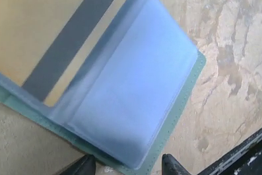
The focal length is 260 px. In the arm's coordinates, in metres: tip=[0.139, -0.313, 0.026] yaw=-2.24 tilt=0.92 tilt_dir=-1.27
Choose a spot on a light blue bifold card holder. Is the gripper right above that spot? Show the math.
Light blue bifold card holder: at (131, 102)
Spot straight below the gripper: (121, 158)
Gap right in the picture ≈ 0.006 m
Gap up in the picture ≈ 0.033 m
Picture right, in the arm's axes = (cos(yaw), sin(yaw)) = (cos(-2.24), sin(-2.24)) = (-0.620, -0.784)
Picture up, in the arm's axes = (-sin(yaw), cos(yaw)) = (0.784, -0.620)
Move = gap right * picture right + gap up * picture up = 0.006 * (-0.620, -0.784) + 0.033 * (0.784, -0.620) = (0.022, -0.025) m
Target = tip + move = (0.139, -0.313) + (0.022, -0.025) = (0.161, -0.338) m
Distance to move = sqrt(0.022^2 + (-0.025)^2) = 0.033 m
Lined up (within 0.02 m)? 0.033 >= 0.02, so no
